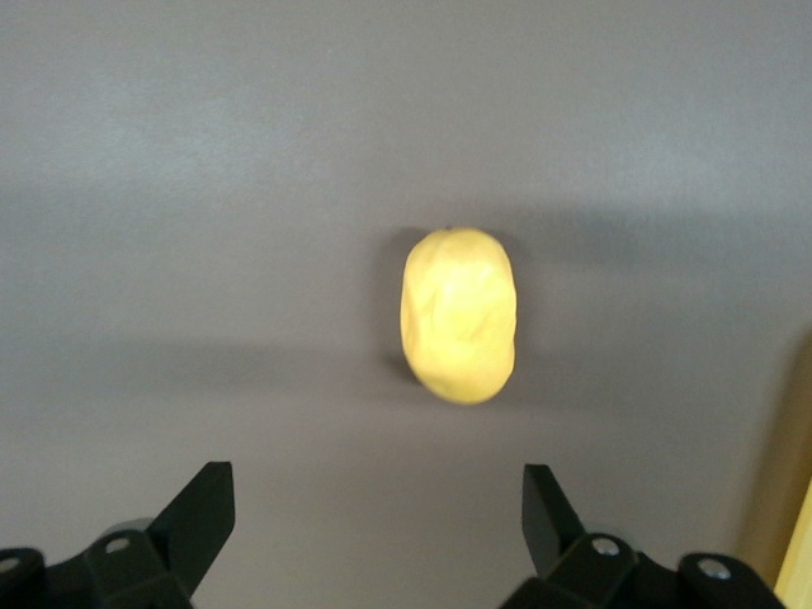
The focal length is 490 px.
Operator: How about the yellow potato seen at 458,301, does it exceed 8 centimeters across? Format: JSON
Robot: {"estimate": false}
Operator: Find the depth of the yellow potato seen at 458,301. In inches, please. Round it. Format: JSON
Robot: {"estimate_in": 8}
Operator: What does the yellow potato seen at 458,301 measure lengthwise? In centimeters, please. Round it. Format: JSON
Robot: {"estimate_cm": 8}
